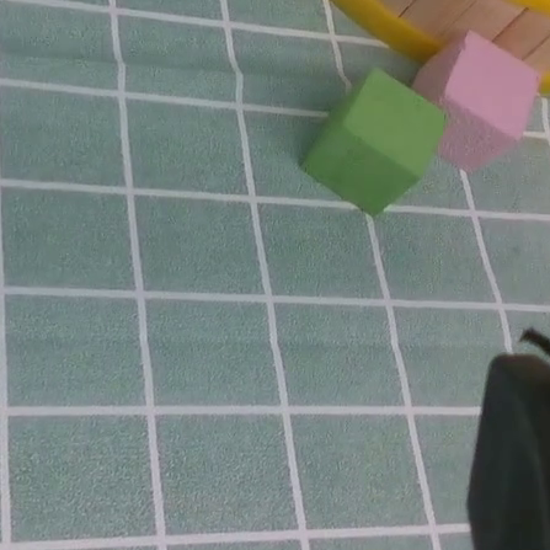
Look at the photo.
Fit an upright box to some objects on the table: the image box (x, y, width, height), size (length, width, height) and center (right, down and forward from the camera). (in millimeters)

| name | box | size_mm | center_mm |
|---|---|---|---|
| green cube | [303, 69, 144, 145] | [39, 35, 37] | [34, -49, 432] |

